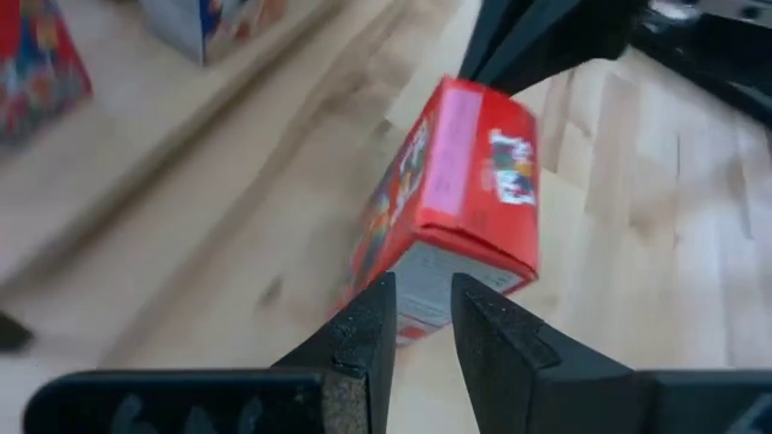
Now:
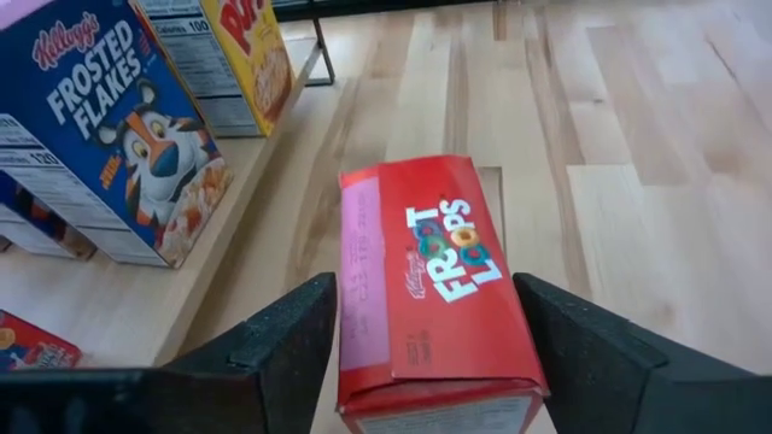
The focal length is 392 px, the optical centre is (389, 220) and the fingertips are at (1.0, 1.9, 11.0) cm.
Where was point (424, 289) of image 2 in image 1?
[491, 186]
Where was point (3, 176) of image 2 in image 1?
out of view
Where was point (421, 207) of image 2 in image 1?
[504, 134]
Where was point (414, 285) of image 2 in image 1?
[485, 179]
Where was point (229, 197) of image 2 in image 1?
[273, 32]
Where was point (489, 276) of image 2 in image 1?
[528, 200]
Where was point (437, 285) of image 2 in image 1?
[499, 188]
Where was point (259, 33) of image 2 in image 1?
out of view
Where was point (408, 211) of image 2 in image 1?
[494, 131]
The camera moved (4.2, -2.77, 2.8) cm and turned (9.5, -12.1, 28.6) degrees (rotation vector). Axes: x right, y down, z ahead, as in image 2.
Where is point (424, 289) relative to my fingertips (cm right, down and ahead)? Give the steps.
Same point in image 1: (491, 186)
Lens distortion: small
Corrected for the turn = (491, 186) rotated by (-9.5, 12.1, -28.6) degrees = (565, 180)
Disparity in x = 565 - 424 = 141 px
Pixels from centre = 565 - 389 = 176 px
Depth = (focal length × move right - pixels from centre × move ahead) / disparity = (392 × 4.2 - 176 × 2.8) / 141 = (1646.4 - 492.8) / 141 = 1153.6 / 141 = 8.2 cm
Right of the camera = (x - centre x) × depth / focal length = (424 - 389) × 8.2 / 392 = 0.7 cm
Down from the camera = (y - centre y) × depth / focal length = (289 - 220) × 8.2 / 392 = 1.4 cm
Offset = (right, down, depth) - fingertips = (0.7, 1.4, 8.2) - (1.0, 1.9, 11.0) = (-0.3, -0.5, -2.8) cm
Between the fingers? maybe
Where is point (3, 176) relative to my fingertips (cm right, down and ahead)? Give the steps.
Same point in image 1: out of view, so can't triangulate
Depth by eye ≈ 17.9 cm
Right of the camera ≈ -17.9 cm
Down from the camera ≈ -2.0 cm
Offset = (right, down, depth) - fingertips = (-17.9, -2.0, 17.9) - (1.0, 1.9, 11.0) = (-18.9, -3.9, 6.9) cm
Between the fingers? no
